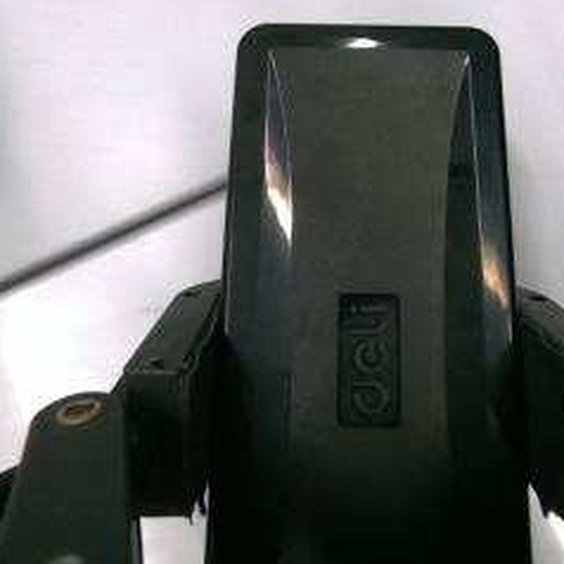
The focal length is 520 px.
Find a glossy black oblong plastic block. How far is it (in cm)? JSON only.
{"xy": [366, 472], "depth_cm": 7.2}
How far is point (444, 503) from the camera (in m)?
0.07
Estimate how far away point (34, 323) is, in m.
0.11
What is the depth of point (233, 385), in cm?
7.5
